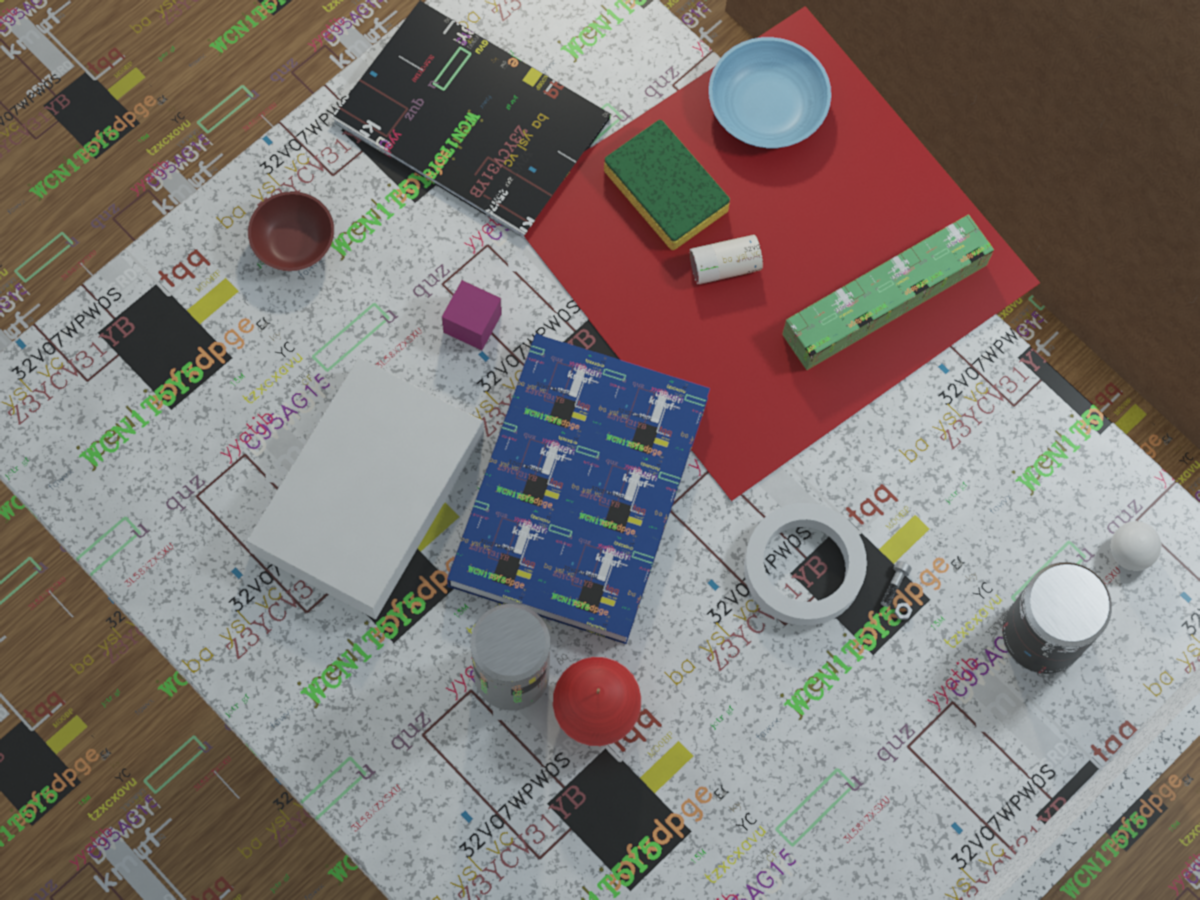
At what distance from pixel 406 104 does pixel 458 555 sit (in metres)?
0.45

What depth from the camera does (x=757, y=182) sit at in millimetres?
2206

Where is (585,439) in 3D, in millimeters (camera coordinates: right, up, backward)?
(-13, 9, -2093)

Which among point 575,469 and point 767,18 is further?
point 767,18

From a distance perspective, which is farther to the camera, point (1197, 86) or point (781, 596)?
point (1197, 86)

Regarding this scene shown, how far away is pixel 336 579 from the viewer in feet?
6.69

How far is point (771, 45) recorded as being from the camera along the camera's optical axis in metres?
2.23

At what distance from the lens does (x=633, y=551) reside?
2062 millimetres

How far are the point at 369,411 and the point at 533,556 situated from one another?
7.75 inches

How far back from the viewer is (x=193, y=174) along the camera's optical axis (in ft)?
9.47

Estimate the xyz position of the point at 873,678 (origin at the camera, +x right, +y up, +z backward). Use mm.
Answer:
(240, -201, -2061)

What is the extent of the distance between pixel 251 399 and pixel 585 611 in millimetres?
366

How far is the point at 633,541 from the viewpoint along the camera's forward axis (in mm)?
2065

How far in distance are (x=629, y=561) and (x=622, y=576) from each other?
1.5cm

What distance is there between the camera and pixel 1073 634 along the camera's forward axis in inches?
77.33

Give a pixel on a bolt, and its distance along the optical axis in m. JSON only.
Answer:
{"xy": [896, 581], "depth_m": 2.077}

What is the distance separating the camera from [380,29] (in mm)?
2957

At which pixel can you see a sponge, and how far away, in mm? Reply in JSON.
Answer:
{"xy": [666, 184], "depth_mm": 2175}

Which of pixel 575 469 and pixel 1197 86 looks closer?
pixel 575 469
